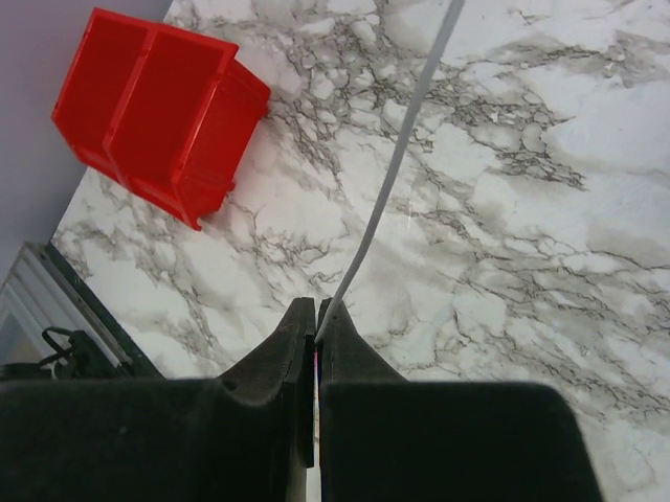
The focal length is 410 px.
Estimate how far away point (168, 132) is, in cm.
47.3
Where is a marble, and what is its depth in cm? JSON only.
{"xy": [517, 266], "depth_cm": 31.7}
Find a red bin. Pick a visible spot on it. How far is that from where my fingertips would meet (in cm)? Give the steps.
Where the fingertips would meet: pixel (320, 307), depth: about 14.9 cm
Red bin: pixel (159, 109), depth: about 45.3 cm
Forward = object depth - fingertip depth = 45.3 - 14.9 = 30.4 cm
Right of the fingertips: about -19.2 cm
Down from the fingertips: about -17.9 cm
Straight-line distance = sqrt(forward^2 + right^2 + down^2) = sqrt(30.4^2 + (-19.2)^2 + (-17.9)^2) = 40.2 cm
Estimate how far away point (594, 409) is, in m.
0.283
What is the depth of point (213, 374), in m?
0.430
